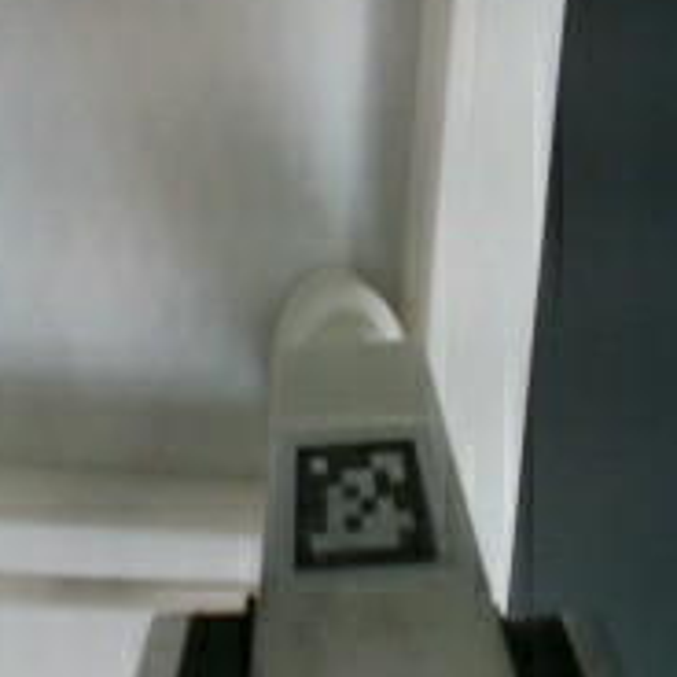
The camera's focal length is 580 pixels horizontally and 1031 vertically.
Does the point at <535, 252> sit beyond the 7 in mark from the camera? no
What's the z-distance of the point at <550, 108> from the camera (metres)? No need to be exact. About 0.14 m.
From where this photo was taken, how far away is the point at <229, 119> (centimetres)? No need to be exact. It's 15 cm away.
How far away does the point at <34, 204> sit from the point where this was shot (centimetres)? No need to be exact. 14 cm, roughly.
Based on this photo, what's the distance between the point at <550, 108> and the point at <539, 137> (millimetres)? I'd say 5 mm.
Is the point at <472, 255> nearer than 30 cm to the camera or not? yes
